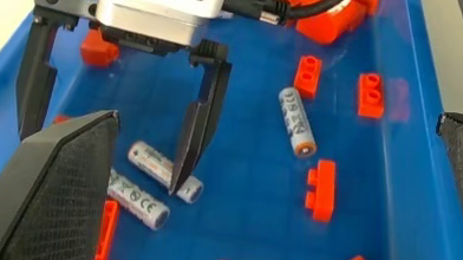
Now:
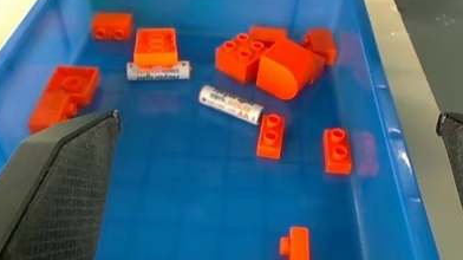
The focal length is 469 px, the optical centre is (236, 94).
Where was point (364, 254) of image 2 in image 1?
[388, 191]
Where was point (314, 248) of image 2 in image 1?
[340, 182]
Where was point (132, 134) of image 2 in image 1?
[175, 65]
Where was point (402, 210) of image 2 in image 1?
[428, 148]
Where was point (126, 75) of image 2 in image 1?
hidden
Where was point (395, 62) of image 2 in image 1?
[437, 16]
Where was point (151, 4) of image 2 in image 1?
out of view
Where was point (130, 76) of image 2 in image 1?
hidden
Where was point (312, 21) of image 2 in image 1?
out of view
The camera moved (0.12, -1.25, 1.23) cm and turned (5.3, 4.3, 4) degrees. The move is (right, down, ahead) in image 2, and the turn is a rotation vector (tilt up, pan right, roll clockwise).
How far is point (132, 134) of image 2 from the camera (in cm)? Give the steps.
Match in image 1: (175, 65)
Lens distortion: small
Corrected for the turn = (175, 65) rotated by (-5.3, -4.3, -4) degrees = (138, 114)
Disparity in y = 114 - 134 = -20 px
Pixels from centre = 114 - 94 = 20 px
Depth = (focal length × move down - pixels from centre × move ahead) / disparity = (469 × (-1.25) - 20 × 1.23) / (-20) = (-586.25 - 24.6) / (-20) = -610.85 / (-20) = 30.5 cm
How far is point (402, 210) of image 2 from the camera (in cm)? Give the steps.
Match in image 1: (428, 148)
Lens distortion: small
Corrected for the turn = (428, 148) rotated by (-5.3, -4.3, -4) degrees = (395, 178)
Disparity in y = 178 - 210 = -32 px
Pixels from centre = 178 - 94 = 84 px
Depth = (focal length × move down - pixels from centre × move ahead) / disparity = (469 × (-1.25) - 84 × 1.23) / (-32) = (-586.25 - 103.32) / (-32) = -689.57 / (-32) = 21.5 cm
